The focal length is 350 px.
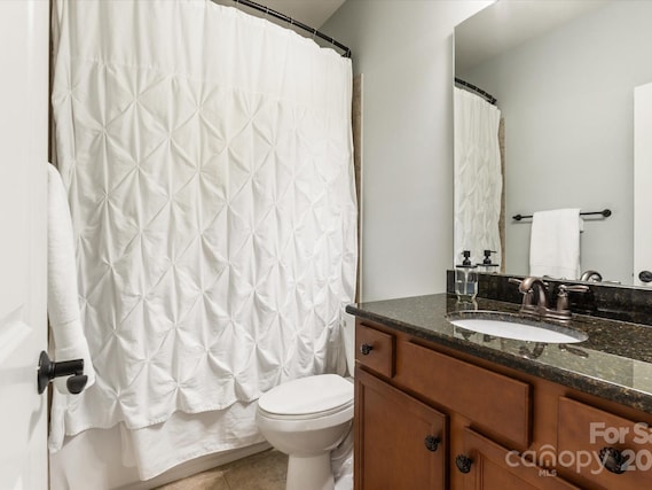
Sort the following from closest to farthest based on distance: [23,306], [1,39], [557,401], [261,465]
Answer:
[1,39], [23,306], [557,401], [261,465]

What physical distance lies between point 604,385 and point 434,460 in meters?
0.52

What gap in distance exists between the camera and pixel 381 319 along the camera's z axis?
109 centimetres

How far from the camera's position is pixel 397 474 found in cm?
107

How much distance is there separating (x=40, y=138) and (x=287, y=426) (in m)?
1.24

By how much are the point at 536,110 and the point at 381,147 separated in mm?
877

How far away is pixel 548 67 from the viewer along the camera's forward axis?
124cm

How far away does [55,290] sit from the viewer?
95 cm

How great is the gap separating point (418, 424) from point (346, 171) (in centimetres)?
151

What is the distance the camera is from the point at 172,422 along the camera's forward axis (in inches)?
64.9

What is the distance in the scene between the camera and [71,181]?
1433mm

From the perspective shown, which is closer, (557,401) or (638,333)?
(557,401)

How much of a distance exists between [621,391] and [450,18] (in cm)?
166

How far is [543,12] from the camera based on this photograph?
126 centimetres

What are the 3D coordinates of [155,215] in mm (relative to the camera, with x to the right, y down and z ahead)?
(-753, -132, 1573)

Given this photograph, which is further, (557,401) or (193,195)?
(193,195)

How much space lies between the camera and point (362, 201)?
86.1 inches

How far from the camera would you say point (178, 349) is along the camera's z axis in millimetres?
1617

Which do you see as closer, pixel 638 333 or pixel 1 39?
pixel 1 39

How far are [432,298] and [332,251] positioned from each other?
2.47ft

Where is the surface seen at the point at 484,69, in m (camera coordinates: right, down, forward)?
(0.68, -0.76, 1.46)

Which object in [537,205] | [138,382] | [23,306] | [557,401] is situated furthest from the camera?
[138,382]

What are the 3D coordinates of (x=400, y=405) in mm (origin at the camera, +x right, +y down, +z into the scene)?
(228, 488, 1044)
